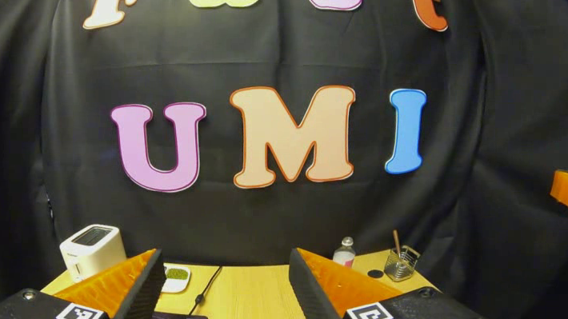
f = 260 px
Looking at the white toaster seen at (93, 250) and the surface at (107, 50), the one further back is the surface at (107, 50).
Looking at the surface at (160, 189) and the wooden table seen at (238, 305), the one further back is the surface at (160, 189).
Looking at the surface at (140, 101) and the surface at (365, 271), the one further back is the surface at (365, 271).
